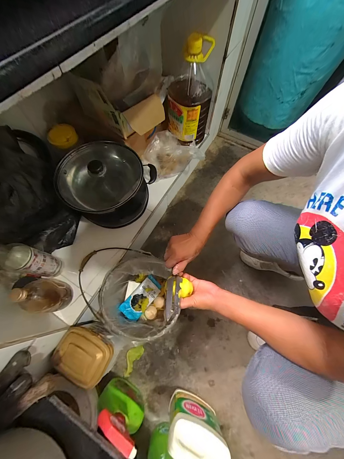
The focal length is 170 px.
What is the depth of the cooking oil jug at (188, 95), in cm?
62.2
